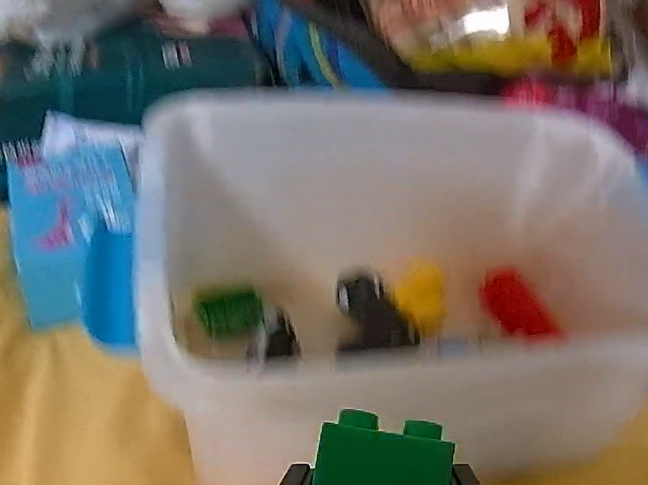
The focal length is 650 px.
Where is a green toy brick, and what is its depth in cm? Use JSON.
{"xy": [382, 471], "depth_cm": 13.4}
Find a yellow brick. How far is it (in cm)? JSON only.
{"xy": [421, 291], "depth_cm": 41.0}
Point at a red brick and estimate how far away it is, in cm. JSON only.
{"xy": [520, 301], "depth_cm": 42.2}
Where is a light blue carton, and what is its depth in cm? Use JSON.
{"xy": [69, 241], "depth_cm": 32.8}
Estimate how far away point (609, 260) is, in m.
0.365
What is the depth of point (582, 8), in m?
0.469
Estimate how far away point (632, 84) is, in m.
0.530
